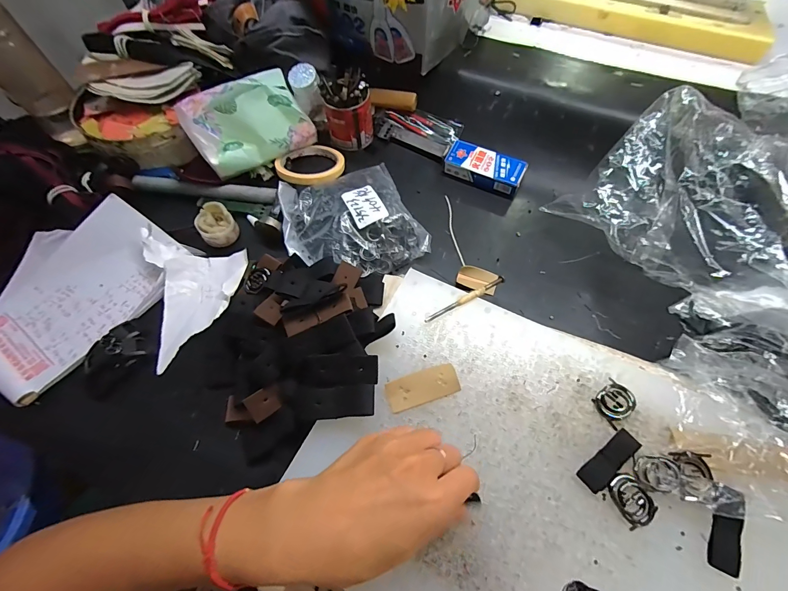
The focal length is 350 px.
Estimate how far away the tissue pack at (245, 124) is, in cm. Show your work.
Opposite edges: (193, 144), (296, 101)
True size ≈ 14.7 cm
Size in the image = √((296 − 193)² + (144 − 101)²) = 112 px
Depth = focal length × true size ÷ size in the image = 350 × 14.7 ÷ 112 = 45.9 cm
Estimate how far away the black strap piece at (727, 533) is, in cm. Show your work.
Opposite edges: (728, 487), (724, 573)
True size ≈ 6.2 cm
Size in the image = √((728 − 724)² + (573 − 487)²) = 86 px
Depth = focal length × true size ÷ size in the image = 350 × 6.2 ÷ 86 = 25.2 cm
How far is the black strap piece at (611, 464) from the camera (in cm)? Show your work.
Opposite edges: (633, 437), (585, 485)
True size ≈ 5.4 cm
Size in the image = √((633 − 585)² + (485 − 437)²) = 68 px
Depth = focal length × true size ÷ size in the image = 350 × 5.4 ÷ 68 = 27.8 cm
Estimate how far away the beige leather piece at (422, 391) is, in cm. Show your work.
Opposite edges: (386, 400), (457, 375)
True size ≈ 6.6 cm
Size in the image = √((457 − 386)² + (400 − 375)²) = 75 px
Depth = focal length × true size ÷ size in the image = 350 × 6.6 ÷ 75 = 30.8 cm
